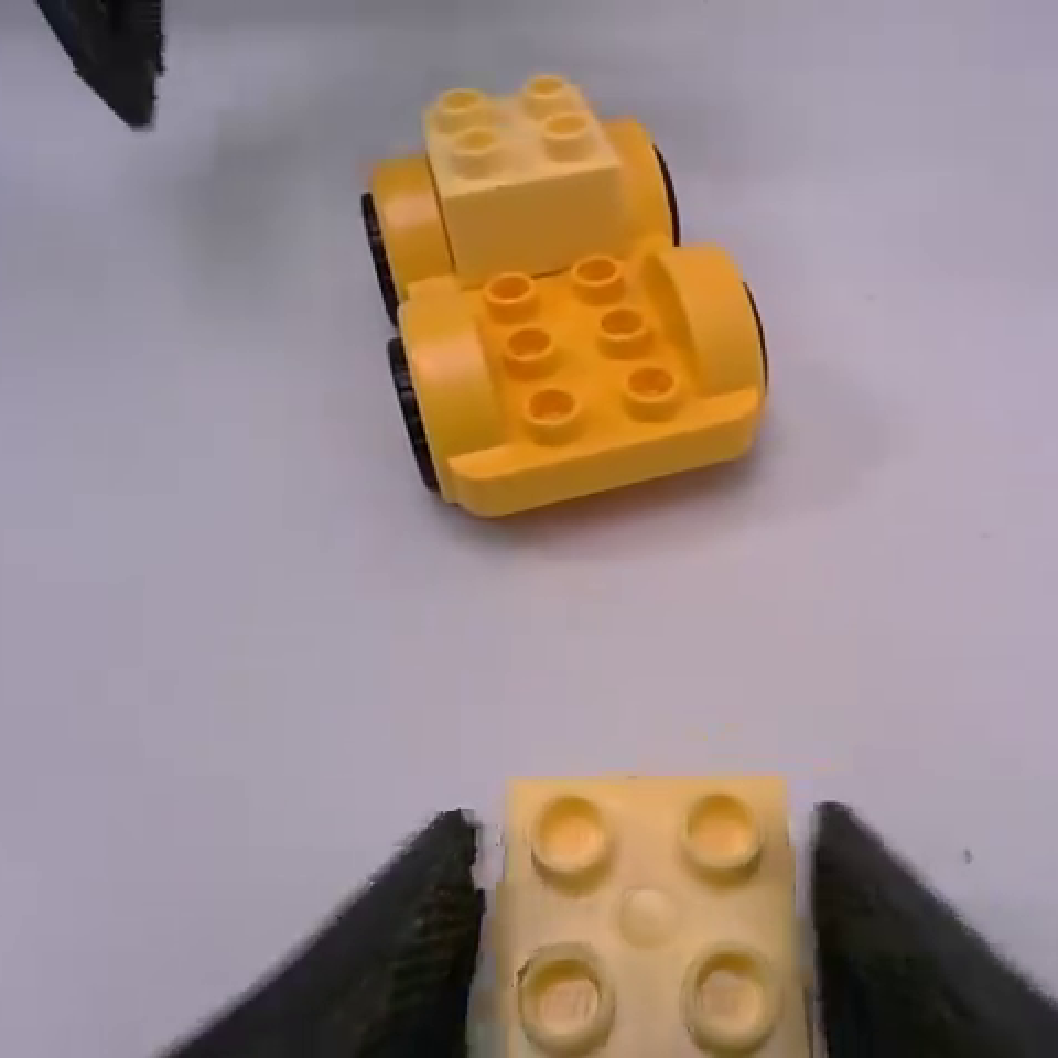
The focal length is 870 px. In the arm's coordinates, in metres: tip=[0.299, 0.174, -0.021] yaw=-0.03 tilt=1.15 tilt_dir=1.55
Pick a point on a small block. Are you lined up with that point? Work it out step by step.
Small block: at (649, 970)
Spot straight below the gripper: (646, 859)
Gap right in the picture ≈ -0.001 m
Gap up in the picture ≈ -0.011 m
Picture right, in the arm's axes = (cos(yaw), sin(yaw)) = (cos(-0.03), sin(-0.03)) = (1.000, -0.030)
Picture up, in the arm's axes = (-sin(yaw), cos(yaw)) = (0.030, 1.000)
Move = gap right × picture right + gap up × picture up = -0.001 × (1.000, -0.030) + (-0.011) × (0.030, 1.000) = (-0.001, -0.011) m
Goal = tip + move = (0.299, 0.174) + (-0.001, -0.011) = (0.298, 0.163) m
Length of the move = √((-0.001)² + (-0.011)²) = 0.011 m
Lined up (within 0.02 m)? 0.011 < 0.02, so yes
